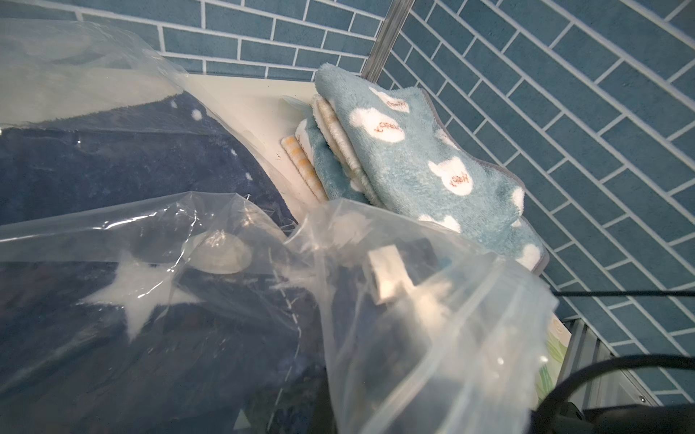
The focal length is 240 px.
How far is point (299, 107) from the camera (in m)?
0.475
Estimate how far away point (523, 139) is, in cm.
47.3
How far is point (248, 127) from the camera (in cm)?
39.0
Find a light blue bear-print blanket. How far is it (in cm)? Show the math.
Location: (430, 183)
Edges: (318, 70), (539, 272)
Size in pixels = sqrt((539 - 318)^2 + (272 - 70)^2) = 299 px
Real size ≈ 36.9 cm
Depth = focal length * real size / size in pixels = 240 * 36.9 / 299 = 29.6 cm
